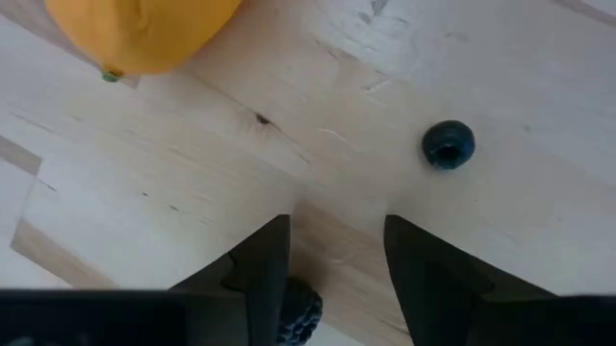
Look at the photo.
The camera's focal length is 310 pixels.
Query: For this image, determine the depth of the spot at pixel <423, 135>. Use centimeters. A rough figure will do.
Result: About 10 cm.
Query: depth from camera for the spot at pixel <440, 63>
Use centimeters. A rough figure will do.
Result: About 10 cm.
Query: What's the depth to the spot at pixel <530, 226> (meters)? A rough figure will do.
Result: About 0.10 m.
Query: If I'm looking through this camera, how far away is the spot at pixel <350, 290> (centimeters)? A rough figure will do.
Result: About 11 cm.
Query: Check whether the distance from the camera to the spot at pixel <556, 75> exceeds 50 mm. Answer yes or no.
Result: Yes.
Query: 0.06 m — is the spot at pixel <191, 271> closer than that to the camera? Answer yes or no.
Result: No.
